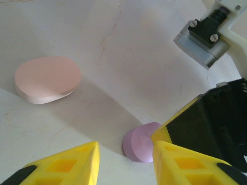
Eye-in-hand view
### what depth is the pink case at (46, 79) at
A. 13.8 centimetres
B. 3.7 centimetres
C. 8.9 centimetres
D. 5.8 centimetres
A

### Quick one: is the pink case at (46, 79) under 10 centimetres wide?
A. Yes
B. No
A

